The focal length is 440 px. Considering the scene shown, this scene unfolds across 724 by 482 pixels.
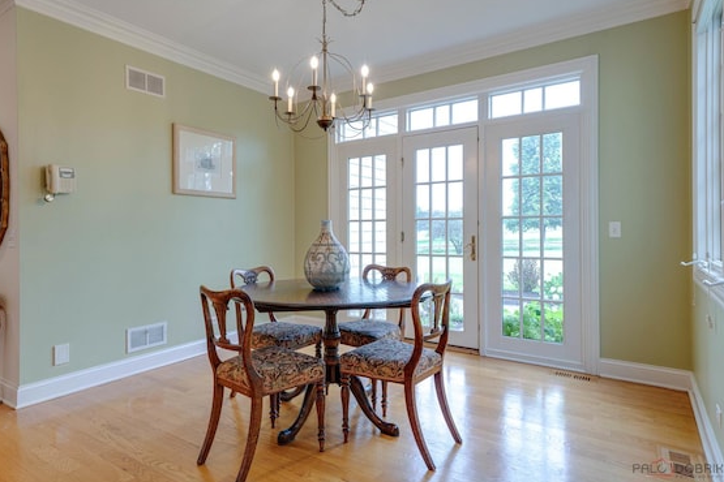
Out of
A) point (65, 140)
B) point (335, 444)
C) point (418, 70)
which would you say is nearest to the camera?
point (335, 444)

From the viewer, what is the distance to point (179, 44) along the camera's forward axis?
11.9ft

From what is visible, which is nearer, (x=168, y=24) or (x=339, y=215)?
(x=168, y=24)

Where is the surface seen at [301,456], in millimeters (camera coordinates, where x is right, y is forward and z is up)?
(-299, 2222, -1066)

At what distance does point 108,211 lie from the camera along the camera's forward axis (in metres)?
3.23

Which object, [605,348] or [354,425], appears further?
[605,348]

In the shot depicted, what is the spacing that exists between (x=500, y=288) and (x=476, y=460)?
1871 millimetres

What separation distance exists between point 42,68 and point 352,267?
313 centimetres

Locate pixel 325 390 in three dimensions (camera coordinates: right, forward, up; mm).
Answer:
(-192, 2324, -772)

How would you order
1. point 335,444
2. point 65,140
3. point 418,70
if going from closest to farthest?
point 335,444
point 65,140
point 418,70

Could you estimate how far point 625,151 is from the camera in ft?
10.7

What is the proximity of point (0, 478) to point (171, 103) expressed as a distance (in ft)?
9.23

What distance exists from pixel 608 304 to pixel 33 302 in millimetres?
4003

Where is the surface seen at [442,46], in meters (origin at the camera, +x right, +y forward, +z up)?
(0.69, 3.80, 1.67)

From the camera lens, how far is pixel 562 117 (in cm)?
350

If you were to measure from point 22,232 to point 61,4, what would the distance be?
155cm

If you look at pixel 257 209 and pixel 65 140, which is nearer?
pixel 65 140

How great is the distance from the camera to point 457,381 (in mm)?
3292

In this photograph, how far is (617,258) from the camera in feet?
10.9

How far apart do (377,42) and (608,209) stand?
7.30 ft

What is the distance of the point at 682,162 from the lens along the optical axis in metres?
3.07

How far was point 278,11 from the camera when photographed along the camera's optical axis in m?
3.09

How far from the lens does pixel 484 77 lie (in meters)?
3.82
